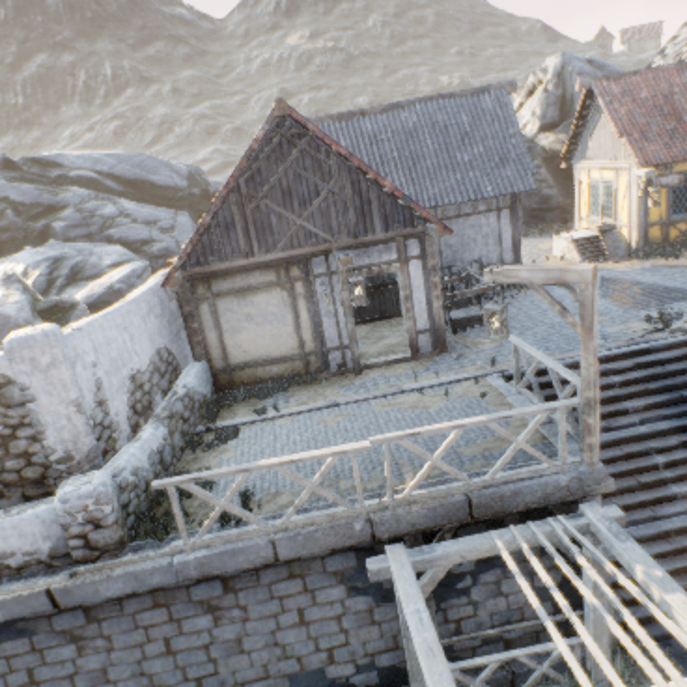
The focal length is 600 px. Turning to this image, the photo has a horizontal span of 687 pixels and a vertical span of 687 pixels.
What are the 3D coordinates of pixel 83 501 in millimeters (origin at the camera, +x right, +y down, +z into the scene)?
(-3563, 2171, 8038)

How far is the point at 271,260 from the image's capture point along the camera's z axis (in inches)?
512

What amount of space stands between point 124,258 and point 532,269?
60.8 ft

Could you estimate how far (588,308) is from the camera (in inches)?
315

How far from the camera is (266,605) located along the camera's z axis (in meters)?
8.65

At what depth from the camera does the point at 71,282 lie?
21669 mm

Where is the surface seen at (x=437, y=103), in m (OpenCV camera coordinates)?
(2.96, -7.51, 19.28)

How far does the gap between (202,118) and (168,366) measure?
2881 inches

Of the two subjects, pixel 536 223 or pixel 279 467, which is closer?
pixel 279 467

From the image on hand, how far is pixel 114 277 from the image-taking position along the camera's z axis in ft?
69.5

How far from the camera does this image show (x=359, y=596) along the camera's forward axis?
8776mm

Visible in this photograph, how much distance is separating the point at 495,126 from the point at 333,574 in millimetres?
15300

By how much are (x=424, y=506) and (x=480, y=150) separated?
13471mm

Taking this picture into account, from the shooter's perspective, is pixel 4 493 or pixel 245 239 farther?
pixel 245 239

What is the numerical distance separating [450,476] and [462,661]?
2685 millimetres

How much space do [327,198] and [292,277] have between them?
189 centimetres

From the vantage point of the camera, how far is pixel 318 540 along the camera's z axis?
27.5ft

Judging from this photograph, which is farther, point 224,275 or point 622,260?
point 622,260

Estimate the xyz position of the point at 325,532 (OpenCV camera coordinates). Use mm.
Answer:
(-256, 2707, 8353)

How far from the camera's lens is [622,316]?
49.0 feet

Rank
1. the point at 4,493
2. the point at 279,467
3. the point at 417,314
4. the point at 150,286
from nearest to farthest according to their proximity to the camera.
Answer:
the point at 279,467
the point at 4,493
the point at 150,286
the point at 417,314

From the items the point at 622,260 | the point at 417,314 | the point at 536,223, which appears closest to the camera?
the point at 417,314

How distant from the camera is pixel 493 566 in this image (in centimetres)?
893
